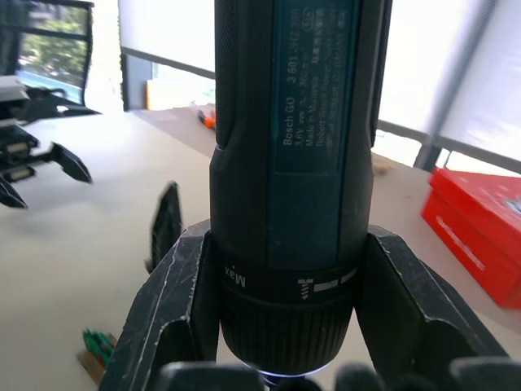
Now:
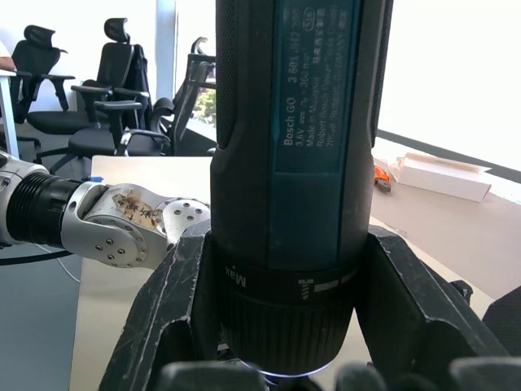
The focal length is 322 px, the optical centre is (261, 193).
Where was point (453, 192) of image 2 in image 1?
hidden
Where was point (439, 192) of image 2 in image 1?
hidden
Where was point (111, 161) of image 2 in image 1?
out of view
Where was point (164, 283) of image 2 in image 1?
on the gripper
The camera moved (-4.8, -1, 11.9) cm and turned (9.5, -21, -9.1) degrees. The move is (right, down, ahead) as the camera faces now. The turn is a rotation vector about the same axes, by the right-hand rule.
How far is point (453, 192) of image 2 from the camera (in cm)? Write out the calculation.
Match in image 1: hidden, so can't triangulate
Depth by eye ≈ 68.0 cm
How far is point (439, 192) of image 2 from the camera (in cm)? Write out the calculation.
Match in image 1: hidden, so can't triangulate
Depth by eye ≈ 69.3 cm
